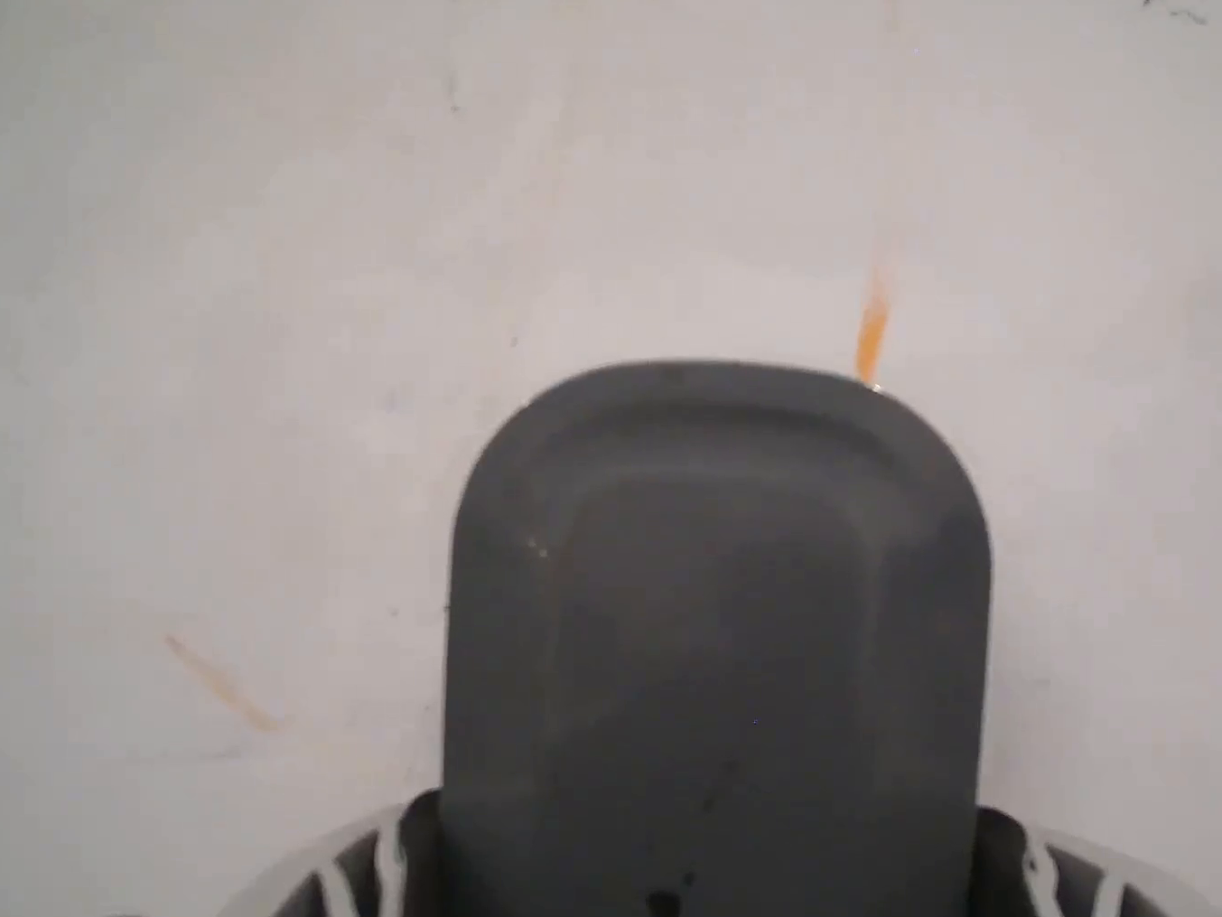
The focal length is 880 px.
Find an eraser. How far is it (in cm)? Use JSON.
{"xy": [712, 799], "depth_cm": 9.2}
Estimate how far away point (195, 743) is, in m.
0.118
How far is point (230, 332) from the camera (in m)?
0.114
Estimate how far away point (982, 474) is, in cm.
11.2
